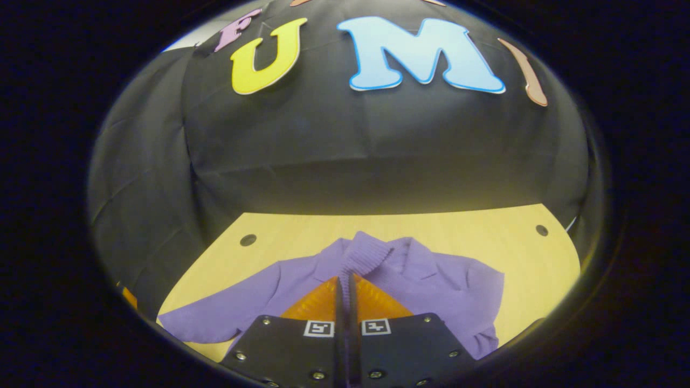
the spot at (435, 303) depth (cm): 19.1
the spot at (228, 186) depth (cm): 52.4
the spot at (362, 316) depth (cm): 7.6
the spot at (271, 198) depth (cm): 51.4
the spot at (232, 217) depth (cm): 61.5
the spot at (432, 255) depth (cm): 28.9
